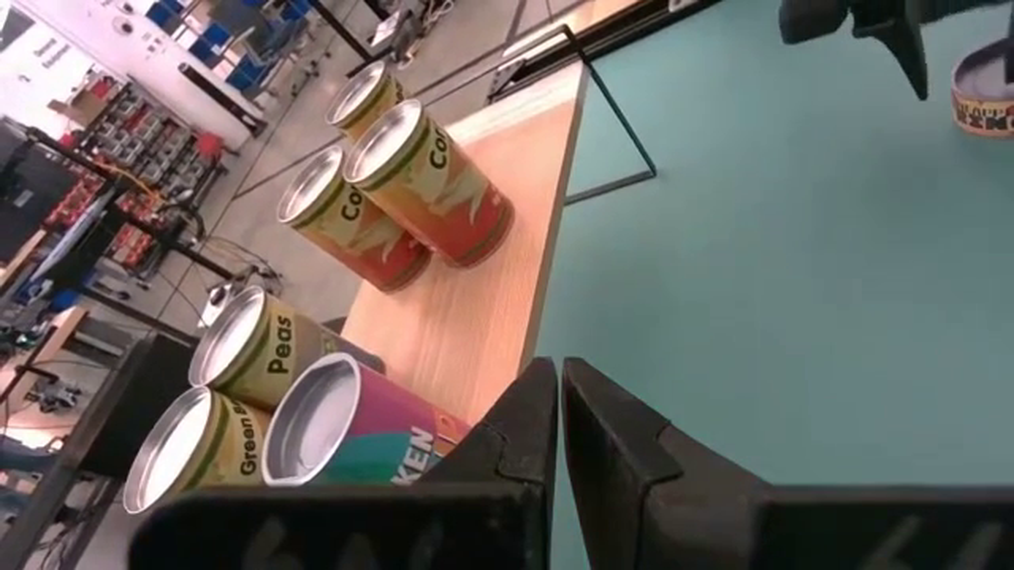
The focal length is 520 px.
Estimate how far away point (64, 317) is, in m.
2.245
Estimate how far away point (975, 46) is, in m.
0.381
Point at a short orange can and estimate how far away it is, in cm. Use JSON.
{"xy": [409, 167], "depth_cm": 30.4}
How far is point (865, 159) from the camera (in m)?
0.387
